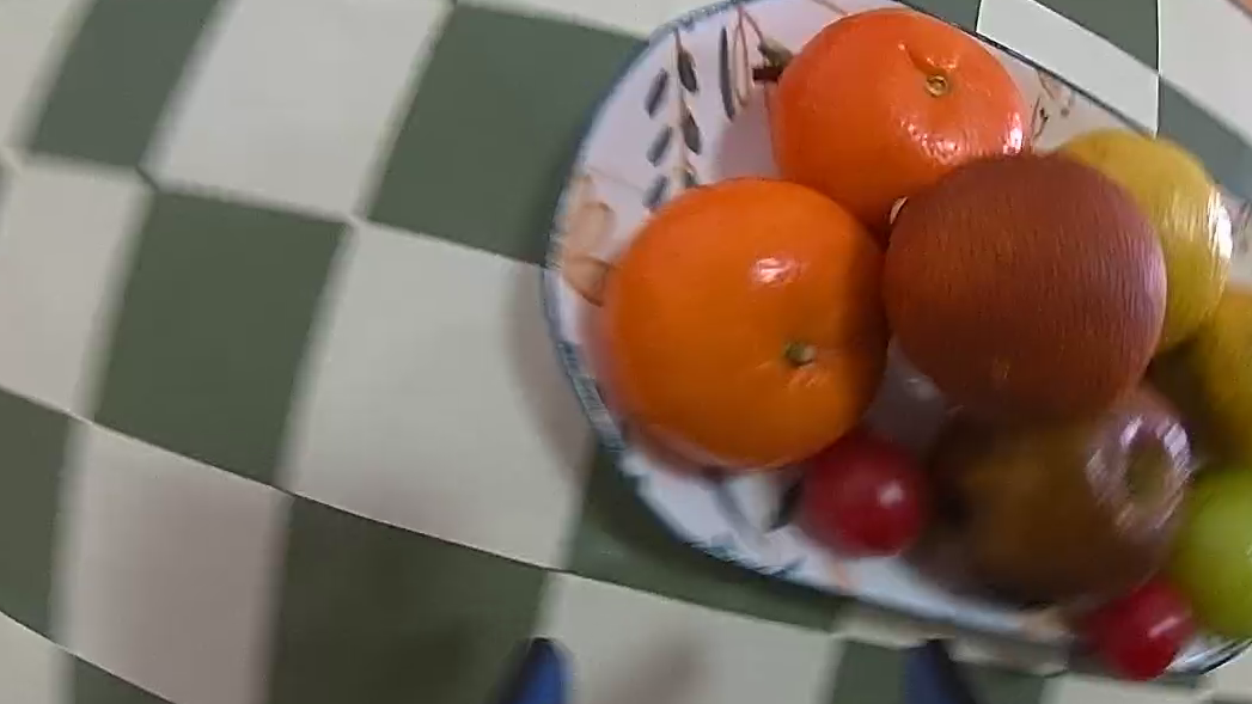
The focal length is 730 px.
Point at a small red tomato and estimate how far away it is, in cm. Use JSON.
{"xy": [861, 503], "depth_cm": 16.4}
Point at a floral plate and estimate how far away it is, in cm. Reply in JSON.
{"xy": [682, 120], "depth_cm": 17.5}
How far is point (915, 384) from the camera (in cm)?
17.1
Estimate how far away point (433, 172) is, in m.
0.181
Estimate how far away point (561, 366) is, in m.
0.190
